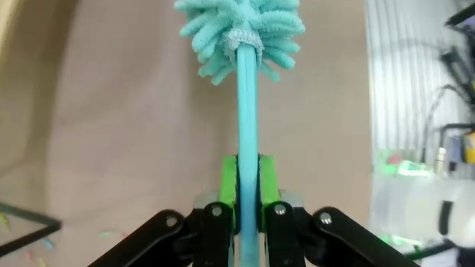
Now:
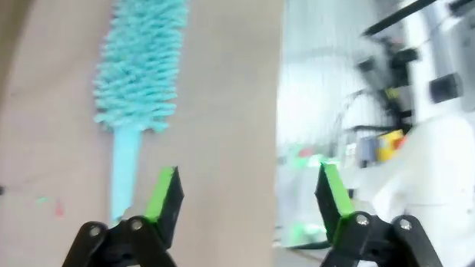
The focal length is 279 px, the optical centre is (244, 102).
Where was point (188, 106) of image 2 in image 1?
[272, 122]
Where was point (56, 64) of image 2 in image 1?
[111, 82]
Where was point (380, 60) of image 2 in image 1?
[461, 51]
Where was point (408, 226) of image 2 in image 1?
on the gripper
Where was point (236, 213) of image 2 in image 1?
hidden
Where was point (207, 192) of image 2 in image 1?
hidden
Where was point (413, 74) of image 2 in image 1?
out of view
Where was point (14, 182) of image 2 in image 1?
[73, 216]
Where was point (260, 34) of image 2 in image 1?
[347, 31]
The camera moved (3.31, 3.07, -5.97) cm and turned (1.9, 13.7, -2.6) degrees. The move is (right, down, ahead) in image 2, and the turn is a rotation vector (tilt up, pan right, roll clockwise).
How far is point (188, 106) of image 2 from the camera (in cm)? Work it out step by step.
Same point in image 1: (272, 122)
Lens distortion: small
Without the rotation = (272, 122) rotated by (-1.9, -13.7, 2.6) degrees = (204, 131)
Parallax in y = 131 − 106 = 25 px
Pixels from centre = 131 − 102 = 29 px
Depth = (focal length × move down − pixels from centre × move ahead) ÷ parallax = (279 × 3.07 − 29 × (-5.97)) ÷ 25 = (856.53 − (-173.13)) ÷ 25 = 1029.66 ÷ 25 = 41.2 cm
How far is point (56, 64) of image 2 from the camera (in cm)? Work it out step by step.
Same point in image 1: (111, 82)
Lens distortion: too large to triangulate
Estimated depth ≈ 33.6 cm
